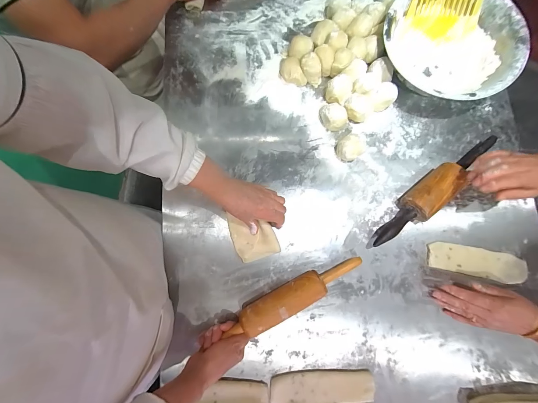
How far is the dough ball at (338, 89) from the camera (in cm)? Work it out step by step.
Edge pixels: (341, 74), (341, 105)
Real span: about 7.0 cm
Apparent span = 105 - 74 = 31 px
Focal length: about 250 px
Distance = focal length * real span / apparent span = 250 * 7.0 / 31 = 56.5 cm
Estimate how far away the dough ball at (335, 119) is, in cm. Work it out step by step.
Edge pixels: (319, 117), (348, 117)
Real span: about 6.4 cm
Apparent span = 348 - 319 = 29 px
Distance = focal length * real span / apparent span = 250 * 6.4 / 29 = 55.2 cm
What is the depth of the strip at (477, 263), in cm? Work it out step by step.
Edge pixels: (427, 253), (527, 272)
Real span: about 20.8 cm
Apparent span = sqrt((527 - 427)^2 + (272 - 253)^2) = 102 px
Distance = focal length * real span / apparent span = 250 * 20.8 / 102 = 51.0 cm
